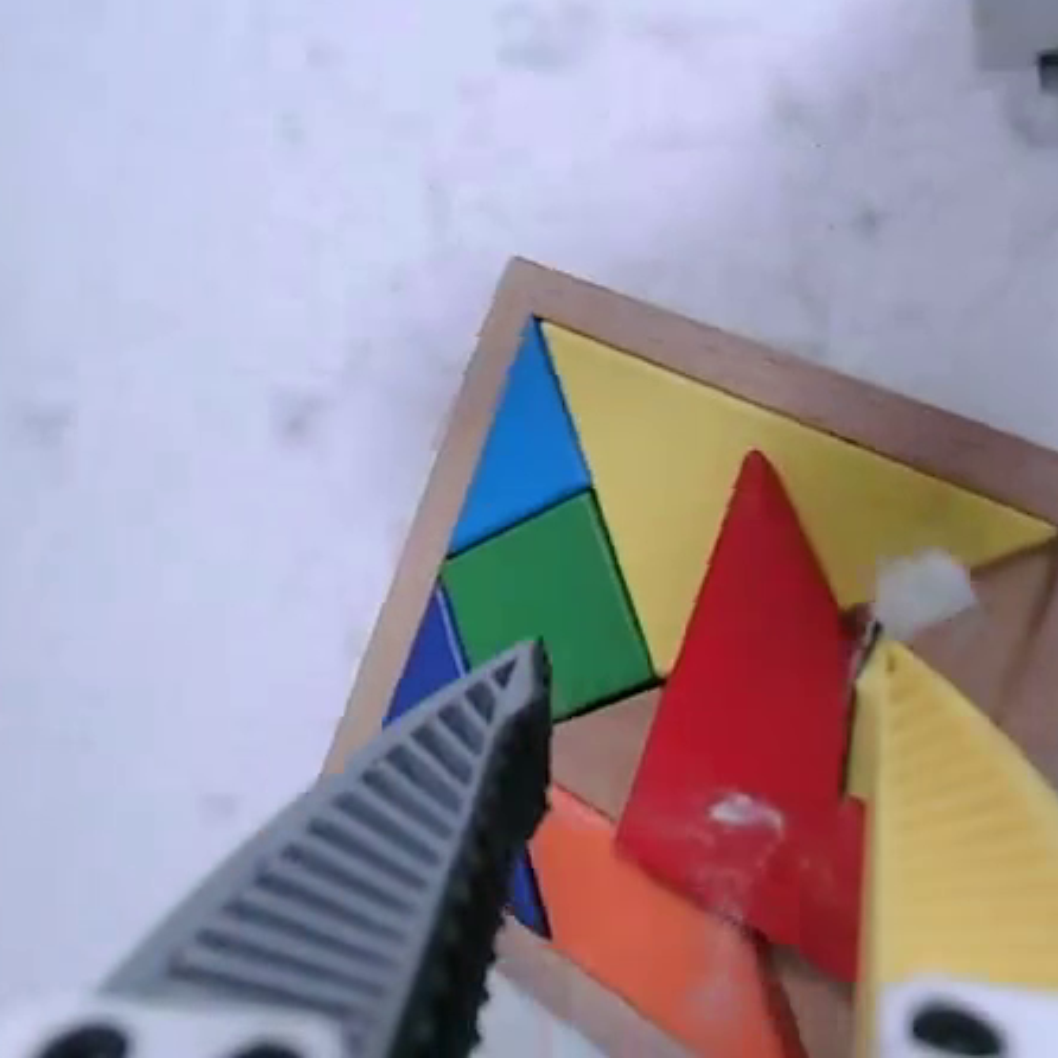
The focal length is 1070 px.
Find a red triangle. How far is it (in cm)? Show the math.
Position in the image: (738, 819)
Opposite edges: (735, 919), (763, 457)
Span in pixels = sqrt((763 - 735)^2 + (919 - 457)^2) = 463 px
Physical span: about 7.6 cm
Depth = focal length * physical span / span in pixels = 1070 * 7.6 / 463 = 17.6 cm
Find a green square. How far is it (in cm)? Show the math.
Position in the image: (544, 582)
Opposite edges: (512, 526), (577, 710)
Span in pixels = sqrt((577 - 512)^2 + (710 - 526)^2) = 195 px
Physical span: about 3.6 cm
Depth = focal length * physical span / span in pixels = 1070 * 3.6 / 195 = 19.8 cm
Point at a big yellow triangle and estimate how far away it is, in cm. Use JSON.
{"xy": [665, 440], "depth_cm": 19.0}
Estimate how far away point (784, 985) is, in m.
0.172
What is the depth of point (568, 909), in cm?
19.1
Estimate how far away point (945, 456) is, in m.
0.170
